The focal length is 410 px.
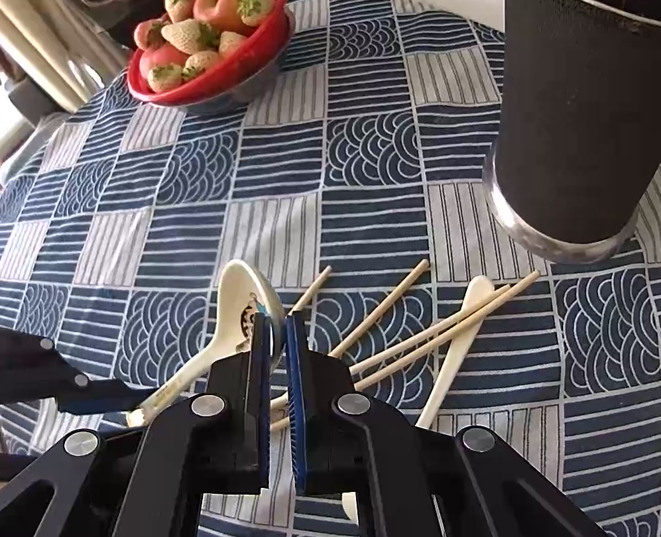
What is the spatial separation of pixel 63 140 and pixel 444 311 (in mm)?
484

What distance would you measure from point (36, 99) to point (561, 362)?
4.367 ft

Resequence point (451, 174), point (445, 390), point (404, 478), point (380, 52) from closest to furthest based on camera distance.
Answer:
1. point (404, 478)
2. point (445, 390)
3. point (451, 174)
4. point (380, 52)

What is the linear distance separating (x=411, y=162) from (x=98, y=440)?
0.265 meters

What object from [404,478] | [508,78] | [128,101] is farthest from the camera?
[128,101]

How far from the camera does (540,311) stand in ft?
0.717

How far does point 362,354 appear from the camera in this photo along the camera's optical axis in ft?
0.765

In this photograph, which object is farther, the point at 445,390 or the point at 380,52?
the point at 380,52

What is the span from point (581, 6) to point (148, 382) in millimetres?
314

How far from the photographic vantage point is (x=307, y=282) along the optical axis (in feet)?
0.861

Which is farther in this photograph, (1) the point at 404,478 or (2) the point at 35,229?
(2) the point at 35,229

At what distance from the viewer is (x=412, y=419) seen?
210 mm

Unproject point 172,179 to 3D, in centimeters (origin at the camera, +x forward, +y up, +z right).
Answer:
(33.0, 7.6, -13.6)

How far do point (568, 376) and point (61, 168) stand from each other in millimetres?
521

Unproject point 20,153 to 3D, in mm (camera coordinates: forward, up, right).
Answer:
(897, 317, -890)

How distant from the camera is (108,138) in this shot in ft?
1.281

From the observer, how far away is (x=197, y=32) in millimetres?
280

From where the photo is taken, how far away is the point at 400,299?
24.3 cm

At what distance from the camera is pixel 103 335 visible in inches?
10.96

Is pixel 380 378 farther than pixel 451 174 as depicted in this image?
No

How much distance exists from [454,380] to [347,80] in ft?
0.868

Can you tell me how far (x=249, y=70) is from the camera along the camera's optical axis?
11.73 inches

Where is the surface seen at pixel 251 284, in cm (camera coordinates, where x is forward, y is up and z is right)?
(14.3, -0.6, -2.8)
